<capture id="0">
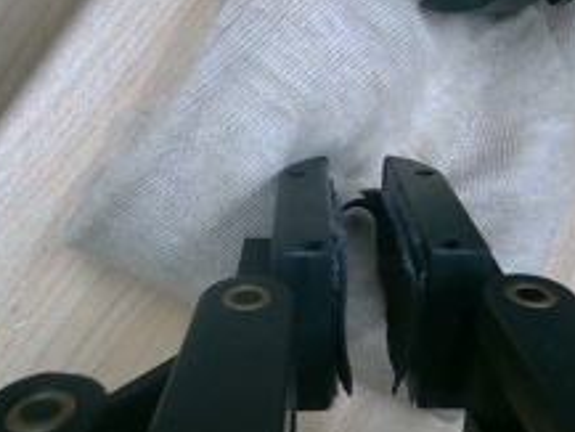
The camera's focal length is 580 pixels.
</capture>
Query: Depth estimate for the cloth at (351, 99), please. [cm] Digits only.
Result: 9.1
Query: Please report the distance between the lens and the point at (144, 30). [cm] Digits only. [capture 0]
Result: 11.6
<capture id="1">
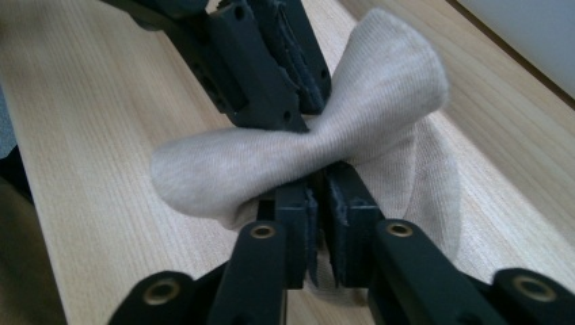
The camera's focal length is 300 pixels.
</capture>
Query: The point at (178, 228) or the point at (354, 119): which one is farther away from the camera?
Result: point at (178, 228)
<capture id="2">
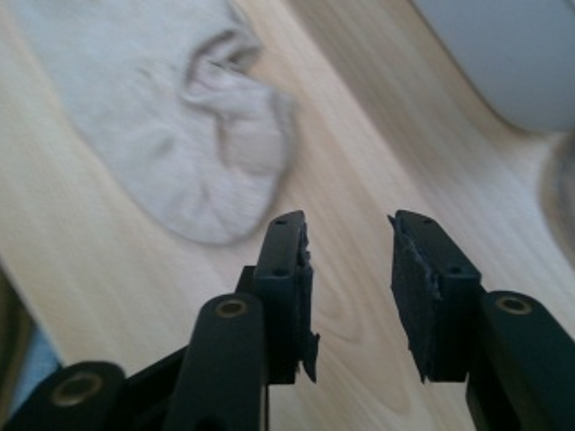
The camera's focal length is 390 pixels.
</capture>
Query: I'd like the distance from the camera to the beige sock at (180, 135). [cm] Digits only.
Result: 18.1
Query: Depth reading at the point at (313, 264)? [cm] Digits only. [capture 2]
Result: 17.1
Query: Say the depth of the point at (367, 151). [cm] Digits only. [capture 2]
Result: 17.0
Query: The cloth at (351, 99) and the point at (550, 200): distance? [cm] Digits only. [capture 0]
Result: 3.8
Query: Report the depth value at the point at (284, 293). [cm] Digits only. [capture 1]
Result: 4.9
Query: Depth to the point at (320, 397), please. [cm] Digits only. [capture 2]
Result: 16.8
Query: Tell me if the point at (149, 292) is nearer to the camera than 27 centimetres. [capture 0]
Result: yes
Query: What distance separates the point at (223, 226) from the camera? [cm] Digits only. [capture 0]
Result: 8.9
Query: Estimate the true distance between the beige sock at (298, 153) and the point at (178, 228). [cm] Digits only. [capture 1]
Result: 7.6
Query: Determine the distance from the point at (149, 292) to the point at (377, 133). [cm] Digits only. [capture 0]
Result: 5.4
